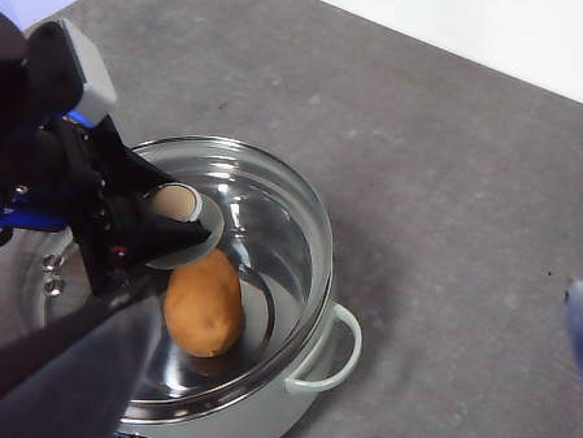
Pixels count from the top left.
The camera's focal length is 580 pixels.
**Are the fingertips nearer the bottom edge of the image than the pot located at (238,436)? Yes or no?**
no

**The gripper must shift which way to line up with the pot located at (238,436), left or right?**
left

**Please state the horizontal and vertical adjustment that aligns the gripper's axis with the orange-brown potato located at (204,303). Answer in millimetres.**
left: 128 mm, down: 193 mm

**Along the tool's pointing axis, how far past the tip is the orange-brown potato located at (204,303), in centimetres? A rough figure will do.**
roughly 29 cm

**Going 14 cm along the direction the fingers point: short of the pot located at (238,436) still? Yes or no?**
yes

